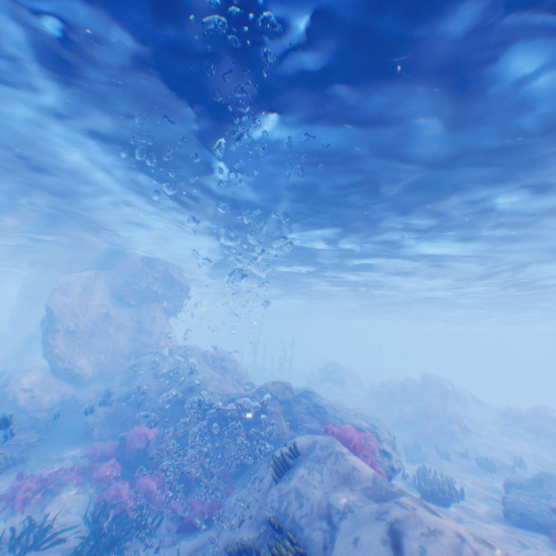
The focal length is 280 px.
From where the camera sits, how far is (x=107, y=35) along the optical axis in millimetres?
6297

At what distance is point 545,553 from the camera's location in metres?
7.91

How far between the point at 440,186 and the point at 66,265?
29091 mm

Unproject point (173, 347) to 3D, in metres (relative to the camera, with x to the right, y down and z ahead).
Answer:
(-7.61, 5.09, 20.22)

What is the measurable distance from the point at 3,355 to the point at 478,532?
4308 centimetres

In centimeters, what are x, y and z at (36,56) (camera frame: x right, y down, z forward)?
(-607, -555, 697)

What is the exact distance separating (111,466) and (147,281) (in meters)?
14.9

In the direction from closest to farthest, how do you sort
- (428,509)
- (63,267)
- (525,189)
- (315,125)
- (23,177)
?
1. (428,509)
2. (315,125)
3. (525,189)
4. (23,177)
5. (63,267)

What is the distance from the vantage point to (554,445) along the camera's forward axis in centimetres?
1934

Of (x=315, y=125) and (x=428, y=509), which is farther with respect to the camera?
(x=315, y=125)

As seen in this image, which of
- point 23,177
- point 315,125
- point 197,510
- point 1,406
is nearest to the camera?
point 315,125

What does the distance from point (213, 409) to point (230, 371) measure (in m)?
6.41

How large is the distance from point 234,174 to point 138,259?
16.3 m

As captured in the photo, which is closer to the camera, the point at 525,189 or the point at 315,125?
the point at 315,125

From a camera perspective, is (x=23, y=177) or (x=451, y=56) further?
(x=23, y=177)

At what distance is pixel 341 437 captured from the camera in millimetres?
9734

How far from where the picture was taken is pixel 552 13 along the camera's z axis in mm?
5191

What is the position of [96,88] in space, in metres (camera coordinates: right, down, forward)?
(-5.03, -5.28, 7.73)

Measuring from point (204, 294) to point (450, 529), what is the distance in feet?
139

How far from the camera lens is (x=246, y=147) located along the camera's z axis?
9.55 metres

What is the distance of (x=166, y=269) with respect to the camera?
2472 centimetres

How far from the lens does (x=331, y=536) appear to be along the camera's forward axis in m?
6.21

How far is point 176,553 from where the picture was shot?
8078 millimetres
